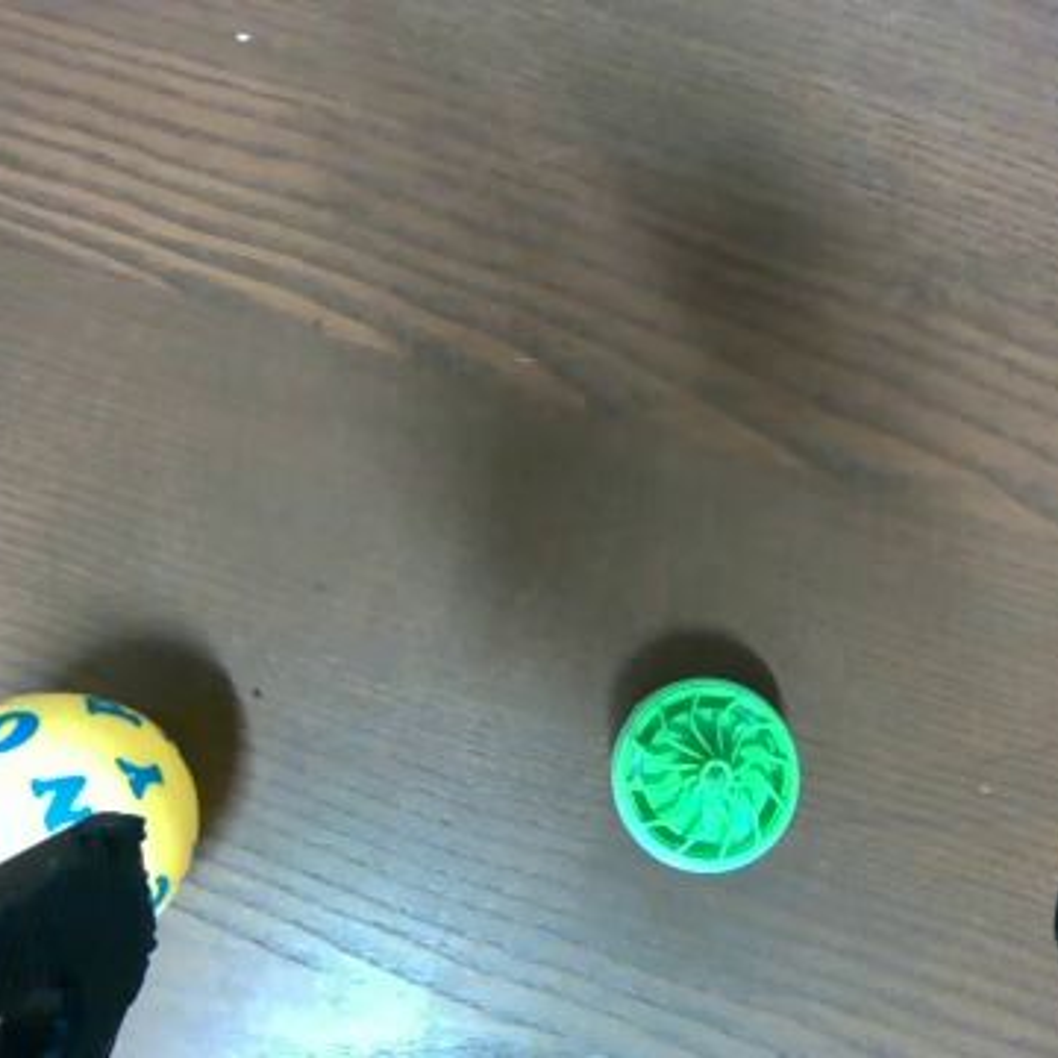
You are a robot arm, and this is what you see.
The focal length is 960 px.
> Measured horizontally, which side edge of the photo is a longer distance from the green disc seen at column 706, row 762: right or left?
left
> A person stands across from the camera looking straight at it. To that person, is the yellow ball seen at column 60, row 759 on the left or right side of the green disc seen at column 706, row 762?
right
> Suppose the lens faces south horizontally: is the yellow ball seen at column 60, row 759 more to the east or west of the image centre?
east
